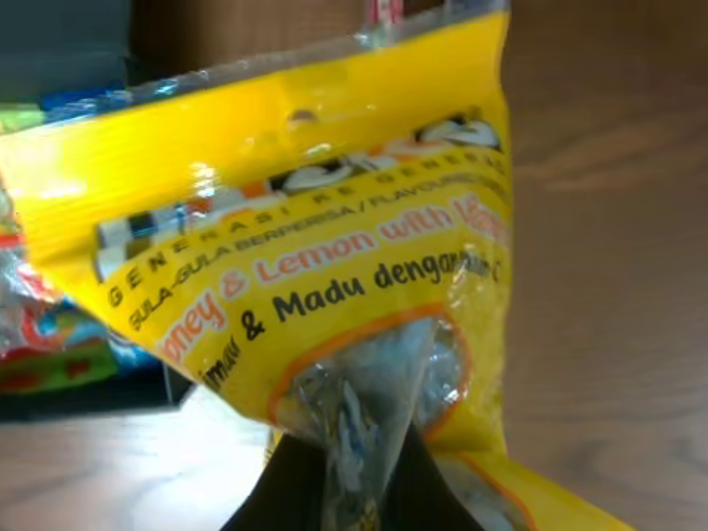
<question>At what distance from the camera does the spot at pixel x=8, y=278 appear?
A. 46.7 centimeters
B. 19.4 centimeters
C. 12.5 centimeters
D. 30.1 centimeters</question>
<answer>D</answer>
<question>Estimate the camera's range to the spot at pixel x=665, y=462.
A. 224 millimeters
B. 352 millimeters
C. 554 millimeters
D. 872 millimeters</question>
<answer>B</answer>
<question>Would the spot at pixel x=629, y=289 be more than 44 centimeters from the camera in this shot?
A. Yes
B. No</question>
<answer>B</answer>
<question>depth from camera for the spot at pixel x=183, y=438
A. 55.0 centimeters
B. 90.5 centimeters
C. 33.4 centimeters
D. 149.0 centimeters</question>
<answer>C</answer>
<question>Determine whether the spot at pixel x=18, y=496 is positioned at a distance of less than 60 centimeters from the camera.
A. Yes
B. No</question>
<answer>A</answer>
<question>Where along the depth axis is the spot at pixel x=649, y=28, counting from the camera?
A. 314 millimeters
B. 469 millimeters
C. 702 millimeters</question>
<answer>A</answer>
